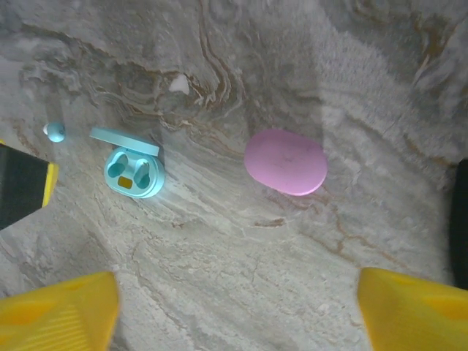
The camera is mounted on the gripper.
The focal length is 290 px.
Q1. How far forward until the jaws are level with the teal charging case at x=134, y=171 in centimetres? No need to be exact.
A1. Estimated 16 cm.

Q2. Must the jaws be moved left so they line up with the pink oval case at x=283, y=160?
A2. no

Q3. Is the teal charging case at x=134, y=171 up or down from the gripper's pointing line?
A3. Go down.

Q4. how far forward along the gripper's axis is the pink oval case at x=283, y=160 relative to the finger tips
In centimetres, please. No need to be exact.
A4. 11 cm more.

